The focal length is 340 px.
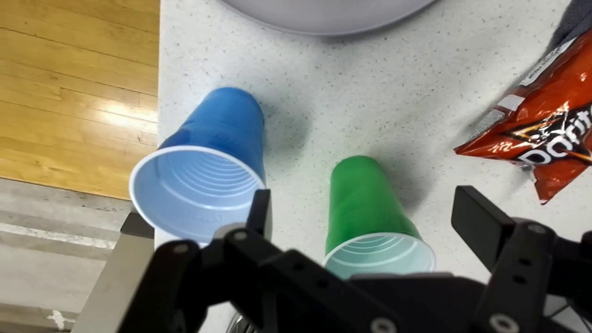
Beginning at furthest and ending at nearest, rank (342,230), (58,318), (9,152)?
(58,318)
(9,152)
(342,230)

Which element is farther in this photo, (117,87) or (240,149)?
(117,87)

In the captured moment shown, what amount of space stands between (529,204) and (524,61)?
190mm

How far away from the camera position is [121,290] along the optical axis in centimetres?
135.0

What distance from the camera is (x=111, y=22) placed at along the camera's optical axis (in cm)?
109.3

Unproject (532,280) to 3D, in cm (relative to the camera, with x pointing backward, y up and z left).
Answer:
(-8.2, -2.8, -5.7)

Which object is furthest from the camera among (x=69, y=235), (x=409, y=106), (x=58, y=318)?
(x=58, y=318)

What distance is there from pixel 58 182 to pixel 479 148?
5.649ft

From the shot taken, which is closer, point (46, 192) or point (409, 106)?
point (409, 106)

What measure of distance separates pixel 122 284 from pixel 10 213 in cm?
73.9

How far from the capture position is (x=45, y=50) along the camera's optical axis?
1.145 m

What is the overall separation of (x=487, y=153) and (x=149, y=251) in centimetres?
153.9

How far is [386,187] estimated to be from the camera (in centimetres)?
31.5

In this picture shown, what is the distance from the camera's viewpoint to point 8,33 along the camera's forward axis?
3.628 feet

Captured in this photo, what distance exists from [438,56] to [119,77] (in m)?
1.216

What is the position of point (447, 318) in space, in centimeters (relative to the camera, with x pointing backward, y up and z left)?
(-7.9, -3.7, -3.5)

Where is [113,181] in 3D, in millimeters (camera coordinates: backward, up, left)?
(-1501, -84, 825)

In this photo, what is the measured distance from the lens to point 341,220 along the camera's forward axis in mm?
282

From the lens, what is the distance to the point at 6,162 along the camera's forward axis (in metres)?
1.419

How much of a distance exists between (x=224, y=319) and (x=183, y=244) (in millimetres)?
510

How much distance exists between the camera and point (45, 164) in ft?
4.708

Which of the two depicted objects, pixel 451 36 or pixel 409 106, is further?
pixel 409 106

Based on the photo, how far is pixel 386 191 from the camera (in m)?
0.304
